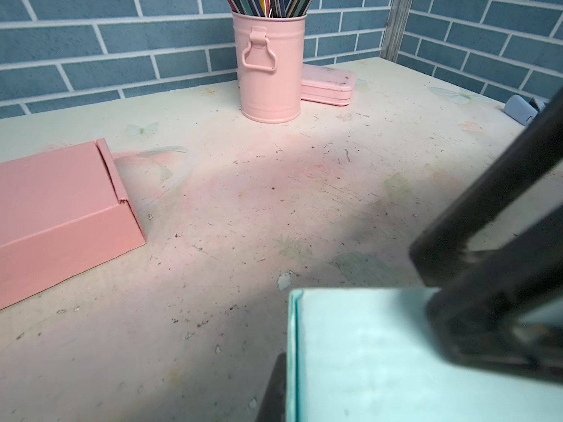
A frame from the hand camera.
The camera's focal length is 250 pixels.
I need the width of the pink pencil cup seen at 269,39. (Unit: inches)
I'd put it at 3.3 inches.
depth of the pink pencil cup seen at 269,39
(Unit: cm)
30.0 centimetres.
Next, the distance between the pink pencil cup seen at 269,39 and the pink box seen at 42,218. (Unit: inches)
I'd say 10.8 inches.
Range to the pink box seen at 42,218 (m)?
Maybe 0.167 metres.
